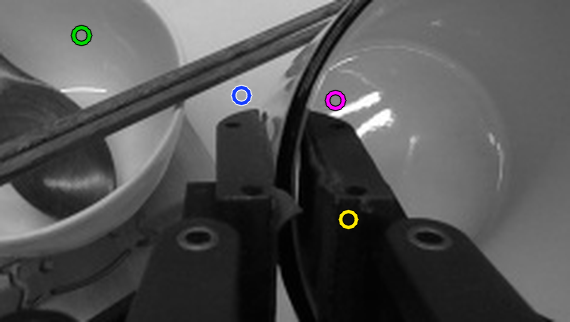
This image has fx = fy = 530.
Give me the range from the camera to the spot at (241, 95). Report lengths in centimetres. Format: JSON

{"result_cm": 26.9}

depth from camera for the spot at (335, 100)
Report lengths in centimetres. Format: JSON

{"result_cm": 17.0}

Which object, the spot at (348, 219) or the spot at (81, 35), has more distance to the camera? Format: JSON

{"result": "spot at (81, 35)"}

